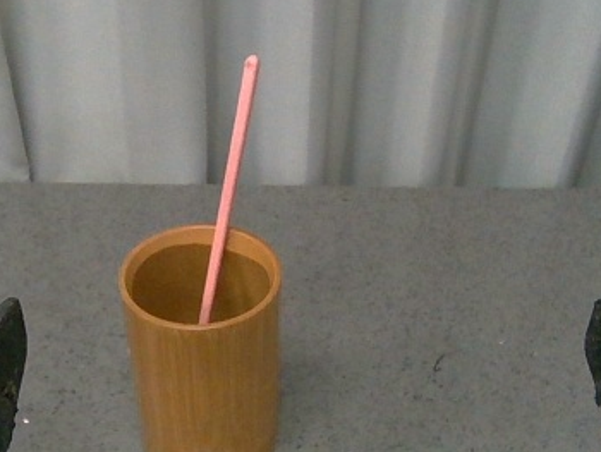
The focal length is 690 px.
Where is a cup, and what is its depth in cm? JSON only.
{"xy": [208, 378], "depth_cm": 33.0}
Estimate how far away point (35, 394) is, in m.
0.440
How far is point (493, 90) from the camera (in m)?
0.661
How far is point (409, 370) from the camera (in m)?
0.456
